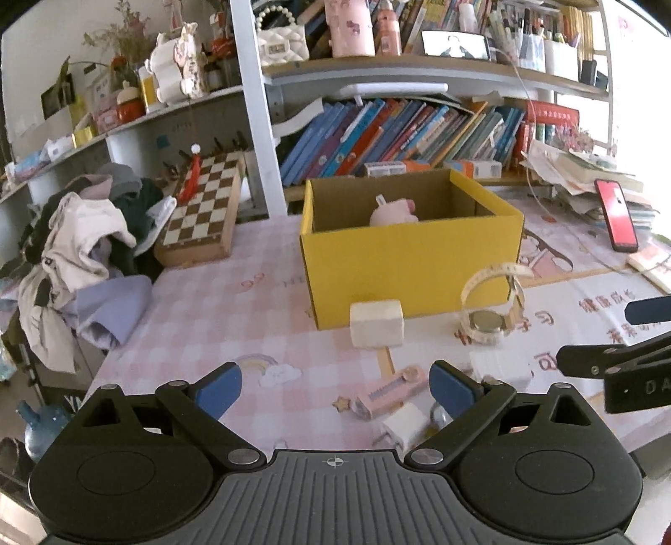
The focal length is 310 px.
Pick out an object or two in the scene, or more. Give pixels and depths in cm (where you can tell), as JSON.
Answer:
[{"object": "red phone", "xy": [617, 216]}, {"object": "cream block", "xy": [376, 324], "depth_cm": 30.4}, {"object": "pink plush toy", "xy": [394, 212], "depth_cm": 43.5}, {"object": "chessboard box", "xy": [201, 214], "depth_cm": 53.7}, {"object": "white charger plug", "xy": [403, 428], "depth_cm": 21.6}, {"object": "yellow cardboard box", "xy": [411, 268], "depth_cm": 31.2}]

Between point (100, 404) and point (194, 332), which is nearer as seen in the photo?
point (100, 404)

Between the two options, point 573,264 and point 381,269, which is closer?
point 381,269

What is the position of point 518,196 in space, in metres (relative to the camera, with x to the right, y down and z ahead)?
(0.454, -0.231, 0.663)

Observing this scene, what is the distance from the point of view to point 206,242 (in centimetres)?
50.4

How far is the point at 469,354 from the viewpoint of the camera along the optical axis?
297 mm

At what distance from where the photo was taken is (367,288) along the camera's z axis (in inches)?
12.72

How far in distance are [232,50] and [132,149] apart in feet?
1.292

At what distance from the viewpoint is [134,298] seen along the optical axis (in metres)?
0.389

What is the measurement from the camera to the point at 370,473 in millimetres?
54

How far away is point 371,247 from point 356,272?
31mm

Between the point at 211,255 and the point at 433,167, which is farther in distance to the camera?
the point at 433,167

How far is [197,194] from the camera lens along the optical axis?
1.871ft

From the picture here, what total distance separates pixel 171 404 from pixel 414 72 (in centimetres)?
77.4

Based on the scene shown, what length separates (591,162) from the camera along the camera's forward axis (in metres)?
0.491

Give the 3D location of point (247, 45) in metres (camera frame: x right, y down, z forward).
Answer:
(-0.175, -0.474, 0.453)

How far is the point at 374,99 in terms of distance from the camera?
62.1cm

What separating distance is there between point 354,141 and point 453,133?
246 mm
